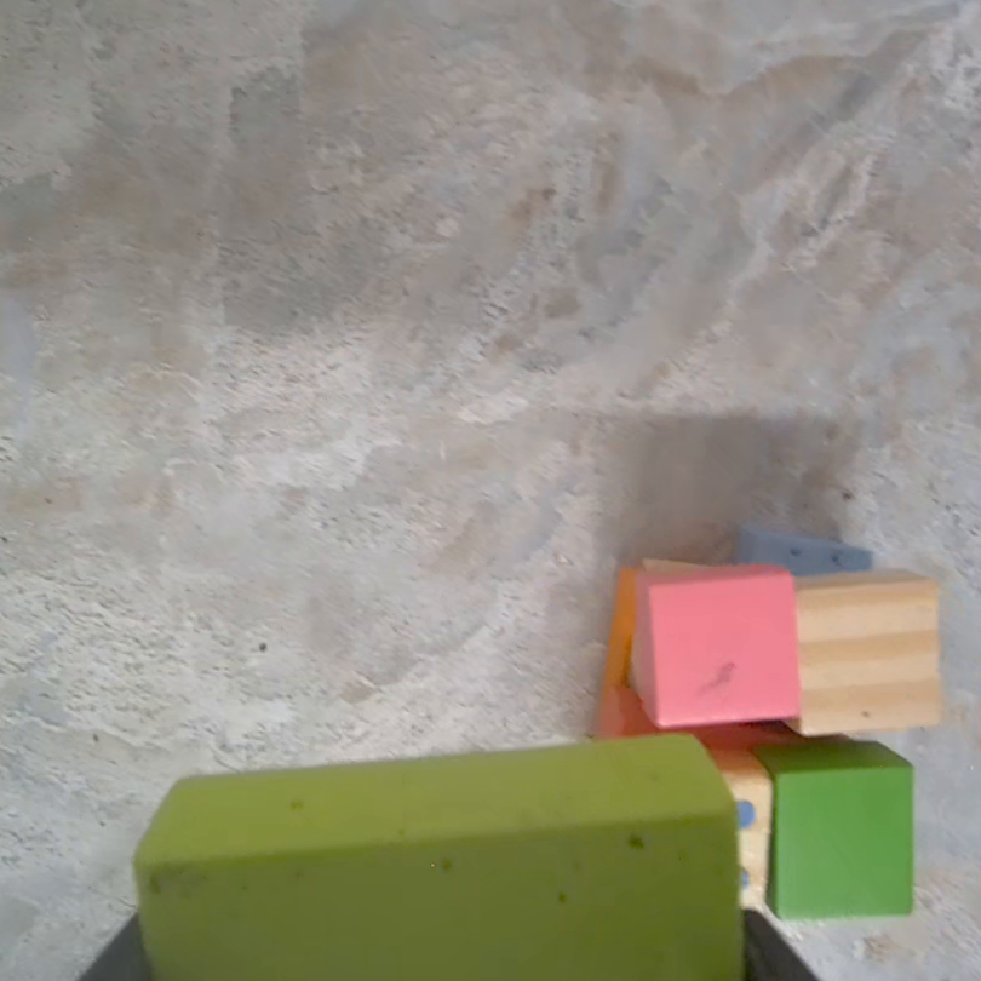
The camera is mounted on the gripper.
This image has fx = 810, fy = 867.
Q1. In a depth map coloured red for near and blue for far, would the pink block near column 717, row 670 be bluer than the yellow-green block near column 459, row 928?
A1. yes

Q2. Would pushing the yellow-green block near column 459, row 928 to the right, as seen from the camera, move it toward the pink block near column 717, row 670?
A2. yes

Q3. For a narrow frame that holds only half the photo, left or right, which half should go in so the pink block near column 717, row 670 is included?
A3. right

